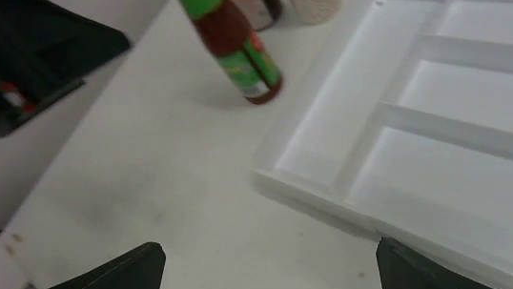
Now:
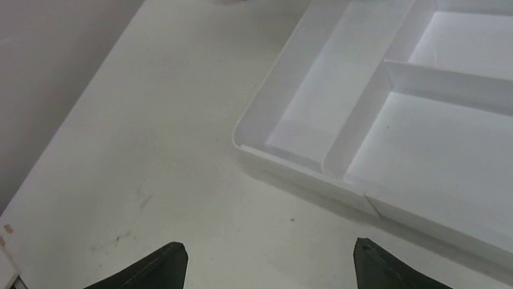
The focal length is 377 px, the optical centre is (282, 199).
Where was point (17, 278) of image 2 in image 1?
[29, 284]
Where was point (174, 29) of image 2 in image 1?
[184, 56]
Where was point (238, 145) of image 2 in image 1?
[254, 168]
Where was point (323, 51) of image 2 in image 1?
[326, 87]
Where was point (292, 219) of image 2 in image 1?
[300, 234]
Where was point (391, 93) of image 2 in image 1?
[385, 128]
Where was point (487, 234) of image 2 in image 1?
[465, 248]
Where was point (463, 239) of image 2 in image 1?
[447, 252]
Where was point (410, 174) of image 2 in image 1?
[402, 197]
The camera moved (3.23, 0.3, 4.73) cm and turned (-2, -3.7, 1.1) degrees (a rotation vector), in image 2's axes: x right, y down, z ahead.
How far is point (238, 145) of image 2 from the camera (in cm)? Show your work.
Match in image 1: (254, 168)
Lens distortion: small
With the camera's turn undone = (254, 168) rotated by (2, 3.7, -1.1) degrees = (278, 155)
Parallax in x = 278 - 238 = 40 px
Pixels from centre = 278 - 282 = -4 px
Depth = (focal length * move right - pixels from centre * move ahead) / parallax = (377 * 3.23 - (-4) * 4.73) / 40 = (1217.71 - (-18.92)) / 40 = 1236.63 / 40 = 30.9 cm
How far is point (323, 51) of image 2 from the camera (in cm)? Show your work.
Match in image 1: (326, 87)
Lens distortion: small
With the camera's turn undone = (326, 87) rotated by (2, 3.7, -1.1) degrees = (349, 70)
Parallax in x = 349 - 323 = 26 px
Pixels from centre = 349 - 282 = 67 px
Depth = (focal length * move right - pixels from centre * move ahead) / parallax = (377 * 3.23 - 67 * 4.73) / 26 = (1217.71 - 316.91) / 26 = 900.8 / 26 = 34.6 cm
